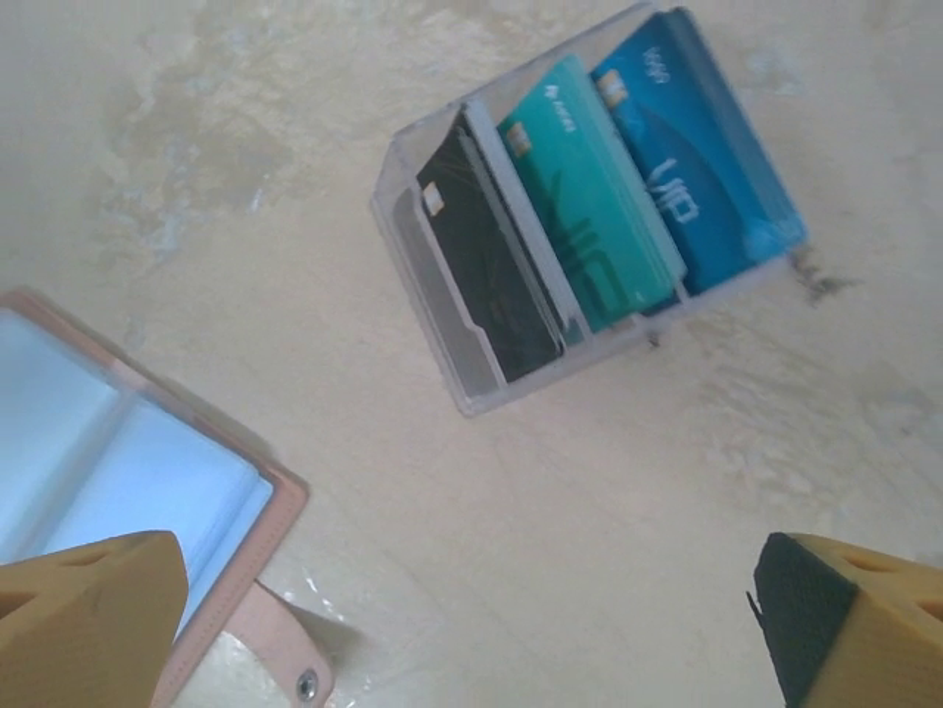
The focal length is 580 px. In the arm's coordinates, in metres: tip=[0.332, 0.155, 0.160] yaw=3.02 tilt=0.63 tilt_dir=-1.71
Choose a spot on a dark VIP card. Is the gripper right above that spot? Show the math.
Dark VIP card: pixel (463, 202)
Spot straight below the gripper: (469, 491)
Error right in the picture ≈ -0.003 m
Error up in the picture ≈ 0.103 m
Picture right, in the arm's axes = (cos(yaw), sin(yaw)) = (cos(3.02), sin(3.02)) = (-0.993, 0.121)
Picture up, in the arm's axes = (-sin(yaw), cos(yaw)) = (-0.121, -0.993)
Move = error right × picture right + error up × picture up = -0.003 × (-0.993, 0.121) + 0.103 × (-0.121, -0.993) = (-0.009, -0.103) m
Target = tip + move = (0.332, 0.155) + (-0.009, -0.103) = (0.323, 0.052) m
Distance to move = √((-0.009)² + (-0.103)²) = 0.103 m
Lined up (within 0.02 m)? 0.103 ≥ 0.02, so no
